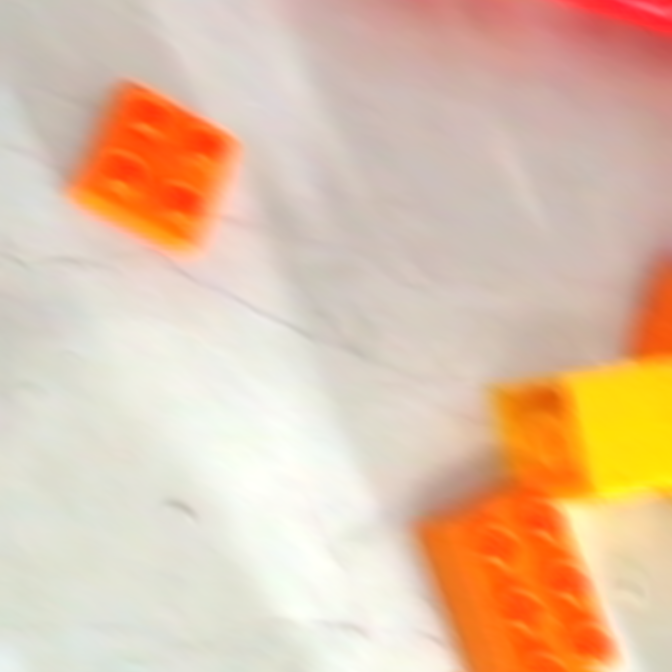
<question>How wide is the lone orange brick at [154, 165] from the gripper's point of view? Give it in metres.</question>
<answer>Something like 0.032 m.</answer>
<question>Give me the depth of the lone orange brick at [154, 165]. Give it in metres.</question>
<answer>The camera is 0.272 m from the lone orange brick at [154, 165].</answer>
